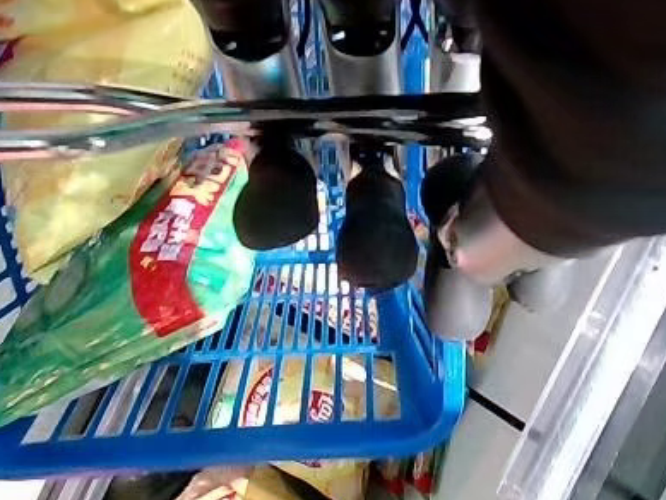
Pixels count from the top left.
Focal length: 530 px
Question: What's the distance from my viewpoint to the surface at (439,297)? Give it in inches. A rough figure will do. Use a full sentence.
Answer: The range from the camera to the surface at (439,297) is 5 inches.

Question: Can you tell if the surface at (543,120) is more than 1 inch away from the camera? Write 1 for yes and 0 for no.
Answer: 1

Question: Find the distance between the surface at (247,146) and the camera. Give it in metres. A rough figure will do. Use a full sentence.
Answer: The depth of the surface at (247,146) is 0.13 metres.

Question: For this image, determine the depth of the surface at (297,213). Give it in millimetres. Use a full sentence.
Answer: The camera sees the surface at (297,213) at a depth of 122 millimetres.

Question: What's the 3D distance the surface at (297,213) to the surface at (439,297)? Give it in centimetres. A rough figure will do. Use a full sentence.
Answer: Going straight from the surface at (297,213) to the surface at (439,297) covers 4 centimetres.

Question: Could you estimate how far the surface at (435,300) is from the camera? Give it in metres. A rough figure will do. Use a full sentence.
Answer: The range from the camera to the surface at (435,300) is 0.12 metres.

